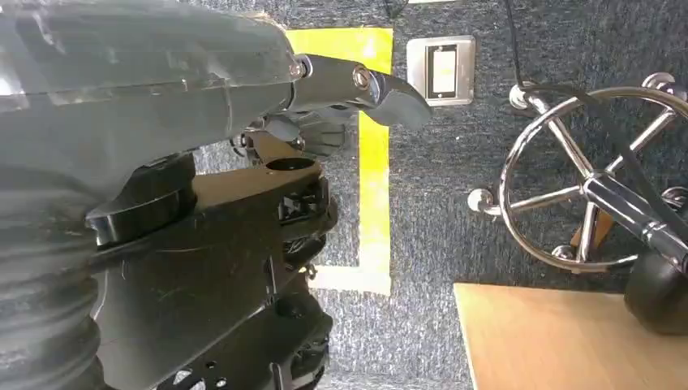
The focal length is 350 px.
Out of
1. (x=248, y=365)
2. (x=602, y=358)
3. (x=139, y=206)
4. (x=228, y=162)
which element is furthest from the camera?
(x=228, y=162)

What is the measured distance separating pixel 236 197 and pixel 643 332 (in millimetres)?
514

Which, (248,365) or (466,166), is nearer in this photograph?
(248,365)

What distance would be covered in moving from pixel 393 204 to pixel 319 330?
0.259 metres

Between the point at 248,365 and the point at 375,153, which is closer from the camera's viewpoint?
the point at 248,365

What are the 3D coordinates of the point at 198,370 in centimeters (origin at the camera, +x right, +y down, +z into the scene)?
(-10.8, 12.8, 26.0)

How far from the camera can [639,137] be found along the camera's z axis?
423 mm

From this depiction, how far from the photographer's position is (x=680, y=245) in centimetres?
33.0

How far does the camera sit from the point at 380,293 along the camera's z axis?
1.856ft

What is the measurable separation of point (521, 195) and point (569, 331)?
0.604 ft

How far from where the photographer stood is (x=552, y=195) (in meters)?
0.451

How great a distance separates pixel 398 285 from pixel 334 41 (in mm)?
373

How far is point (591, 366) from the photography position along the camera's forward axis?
0.386 metres

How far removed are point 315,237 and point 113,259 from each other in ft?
0.471

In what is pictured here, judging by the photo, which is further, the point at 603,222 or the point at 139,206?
the point at 603,222

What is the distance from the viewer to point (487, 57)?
0.459 meters

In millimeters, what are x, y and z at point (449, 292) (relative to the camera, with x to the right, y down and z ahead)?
(167, 149, 549)

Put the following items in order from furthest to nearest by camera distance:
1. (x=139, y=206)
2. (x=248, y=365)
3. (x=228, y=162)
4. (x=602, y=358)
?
(x=228, y=162)
(x=602, y=358)
(x=248, y=365)
(x=139, y=206)

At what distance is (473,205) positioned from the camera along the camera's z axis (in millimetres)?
508

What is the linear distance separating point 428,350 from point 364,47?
47.8 centimetres

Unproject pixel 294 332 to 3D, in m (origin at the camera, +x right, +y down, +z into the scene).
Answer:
(-0.043, 0.117, 0.306)

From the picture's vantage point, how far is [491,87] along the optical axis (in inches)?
18.45

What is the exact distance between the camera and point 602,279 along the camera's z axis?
1.663ft
